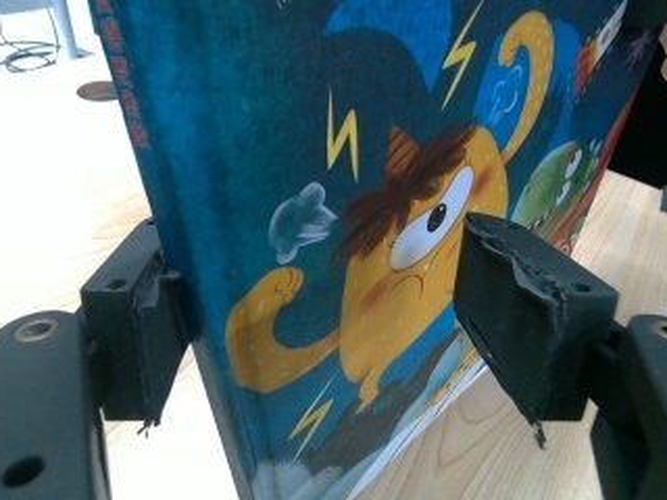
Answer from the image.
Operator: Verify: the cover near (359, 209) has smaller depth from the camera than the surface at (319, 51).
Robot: No
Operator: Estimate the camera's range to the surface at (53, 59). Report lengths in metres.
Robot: Approximately 1.808 m.
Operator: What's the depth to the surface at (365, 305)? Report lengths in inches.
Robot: Close to 4.4 in.
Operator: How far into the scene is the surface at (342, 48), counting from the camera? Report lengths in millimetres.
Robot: About 73 mm from the camera.
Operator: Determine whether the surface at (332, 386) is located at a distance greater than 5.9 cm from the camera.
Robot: Yes
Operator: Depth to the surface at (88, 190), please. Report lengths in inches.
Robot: Looks like 12.2 in.
